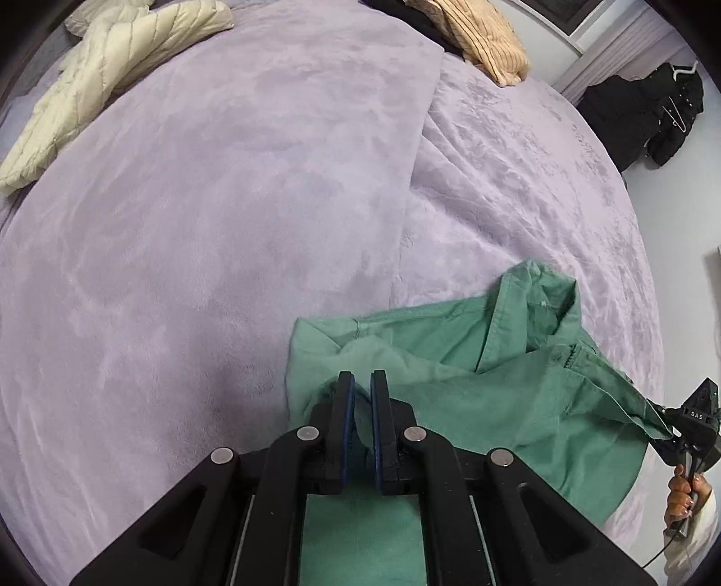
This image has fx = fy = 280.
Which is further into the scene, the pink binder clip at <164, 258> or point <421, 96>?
I can't spot any pink binder clip.
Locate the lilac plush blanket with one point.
<225, 216>
